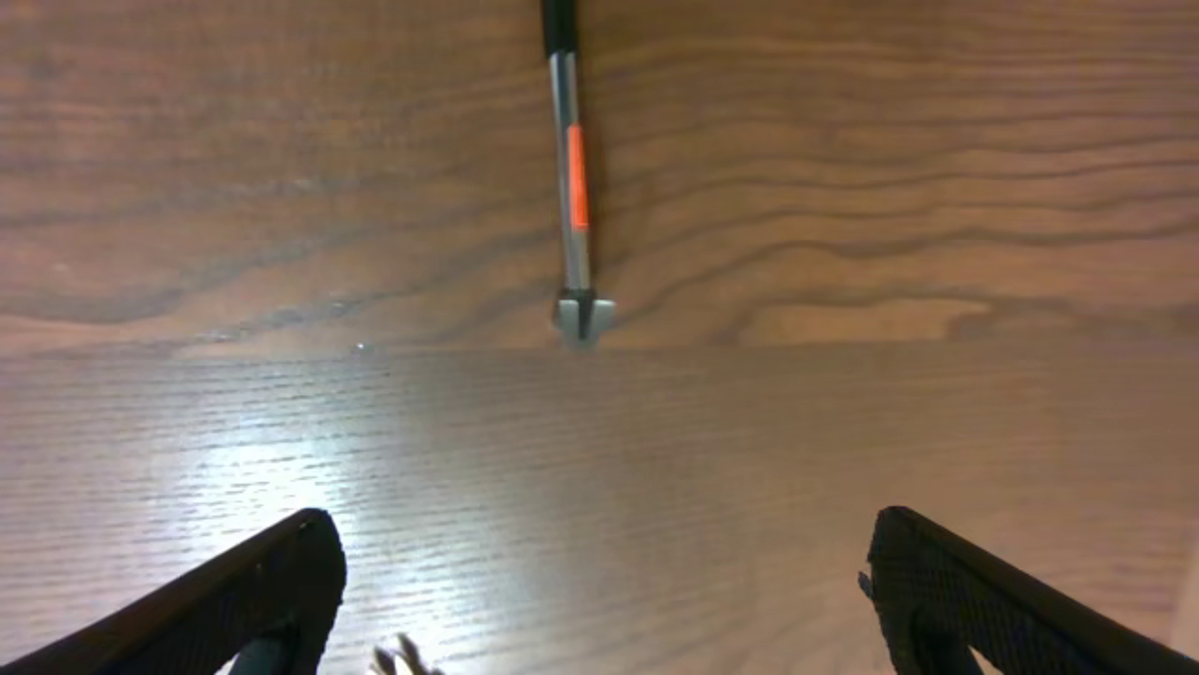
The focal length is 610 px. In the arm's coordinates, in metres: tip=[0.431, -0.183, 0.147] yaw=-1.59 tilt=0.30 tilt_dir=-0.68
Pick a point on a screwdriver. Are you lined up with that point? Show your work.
Screwdriver: pixel (585, 312)
Going straight down, the gripper lands at: (521, 348)
Gap right in the picture ~ 0.025 m
Gap up in the picture ~ 0.016 m
Picture right, in the arm's axes = (cos(yaw), sin(yaw)) = (cos(-1.59), sin(-1.59)) = (-0.019, -1.000)
Picture up, in the arm's axes = (-sin(yaw), cos(yaw)) = (1.000, -0.019)
Move = gap right * picture right + gap up * picture up = 0.025 * (-0.019, -1.000) + 0.016 * (1.000, -0.019) = (0.016, -0.025) m
Target = tip + move = (0.431, -0.183) + (0.016, -0.025) = (0.447, -0.208) m
Distance to move = sqrt(0.016**2 + (-0.025)**2) = 0.030 m
Lined up (within 0.02 m)? 0.030 >= 0.02, so no
